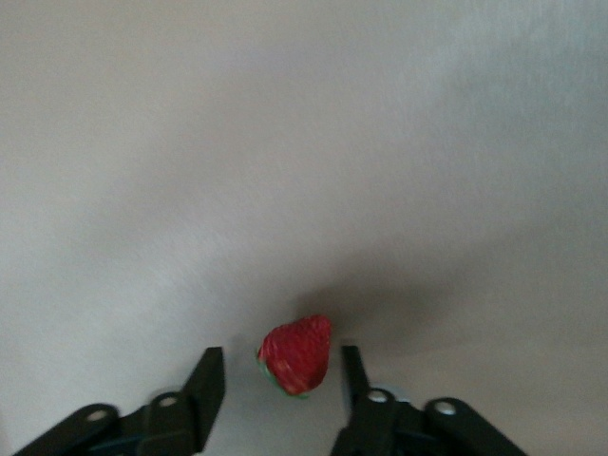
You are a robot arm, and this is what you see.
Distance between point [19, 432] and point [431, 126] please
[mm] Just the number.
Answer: 308
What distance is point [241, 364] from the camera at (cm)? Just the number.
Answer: 18.7
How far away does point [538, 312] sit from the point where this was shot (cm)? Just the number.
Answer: 14.7
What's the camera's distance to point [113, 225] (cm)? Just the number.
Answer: 19.5
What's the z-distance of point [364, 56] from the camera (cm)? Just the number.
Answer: 15.1
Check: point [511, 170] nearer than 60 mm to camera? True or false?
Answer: false
